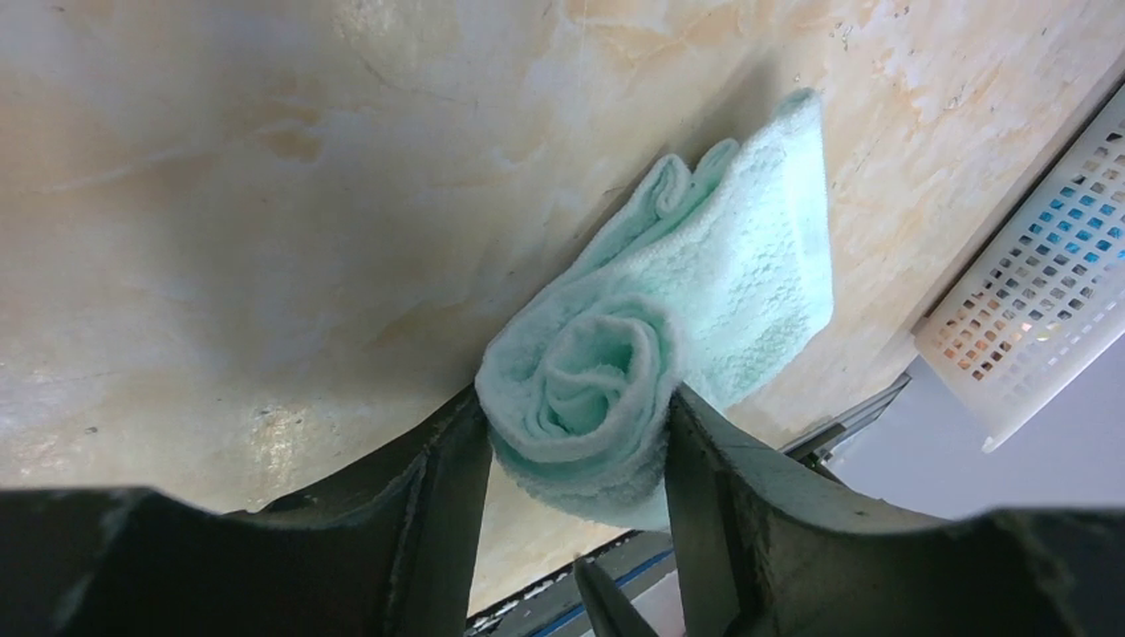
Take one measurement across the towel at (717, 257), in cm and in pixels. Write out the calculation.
Physical size ≈ 11.7 cm
Edge pixels: (531, 494), (820, 128)
Size in pixels = √((820 − 531)² + (494 − 128)²) = 466 px
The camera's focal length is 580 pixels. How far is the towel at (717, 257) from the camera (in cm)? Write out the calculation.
Distance = focal length × physical size ÷ size in pixels = 580 × 11.7 ÷ 466 = 14.6 cm
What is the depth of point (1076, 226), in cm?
42.1
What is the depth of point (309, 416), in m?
0.118
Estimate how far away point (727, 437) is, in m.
0.102
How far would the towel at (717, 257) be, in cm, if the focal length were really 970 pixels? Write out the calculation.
Distance = focal length × physical size ÷ size in pixels = 970 × 11.7 ÷ 466 = 24.4 cm
